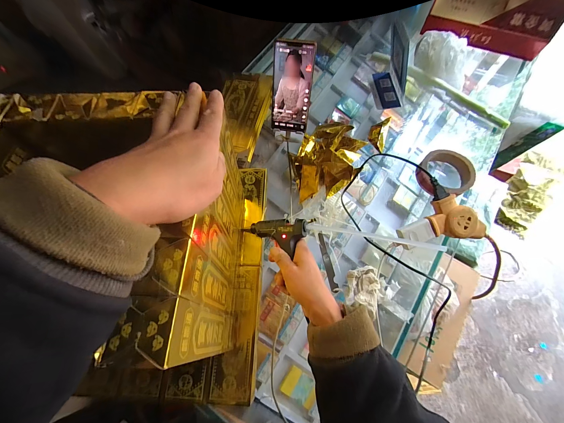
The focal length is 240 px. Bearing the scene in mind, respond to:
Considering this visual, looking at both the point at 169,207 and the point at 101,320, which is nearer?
the point at 101,320

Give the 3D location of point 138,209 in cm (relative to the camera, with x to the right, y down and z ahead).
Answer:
(-8.4, -0.1, 14.2)

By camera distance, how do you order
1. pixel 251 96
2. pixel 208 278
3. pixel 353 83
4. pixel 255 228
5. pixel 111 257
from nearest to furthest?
pixel 111 257
pixel 208 278
pixel 255 228
pixel 251 96
pixel 353 83

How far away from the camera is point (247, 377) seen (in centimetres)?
35.8

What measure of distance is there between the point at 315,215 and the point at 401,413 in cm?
30.9

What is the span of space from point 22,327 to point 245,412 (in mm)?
555

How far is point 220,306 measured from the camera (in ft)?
0.927

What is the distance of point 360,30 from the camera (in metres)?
0.741

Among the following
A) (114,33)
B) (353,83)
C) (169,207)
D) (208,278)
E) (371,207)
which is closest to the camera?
(169,207)

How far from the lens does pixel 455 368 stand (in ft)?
3.538

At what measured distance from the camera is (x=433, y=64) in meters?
0.566

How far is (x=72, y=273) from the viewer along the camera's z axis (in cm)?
11.3

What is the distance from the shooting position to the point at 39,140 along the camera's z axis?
0.281m

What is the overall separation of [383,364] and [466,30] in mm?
792

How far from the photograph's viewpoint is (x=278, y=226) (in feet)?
1.319

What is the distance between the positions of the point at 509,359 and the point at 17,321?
5.270 ft

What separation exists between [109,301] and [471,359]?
1.475m

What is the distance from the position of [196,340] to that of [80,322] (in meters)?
0.108

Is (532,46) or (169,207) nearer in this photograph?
(169,207)

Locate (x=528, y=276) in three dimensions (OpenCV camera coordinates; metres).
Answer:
(1.187, 0.314, 1.171)

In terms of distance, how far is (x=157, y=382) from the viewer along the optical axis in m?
0.360

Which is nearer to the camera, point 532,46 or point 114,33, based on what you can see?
point 532,46

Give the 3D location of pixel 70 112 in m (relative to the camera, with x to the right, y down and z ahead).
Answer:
(-0.216, -0.101, 0.248)
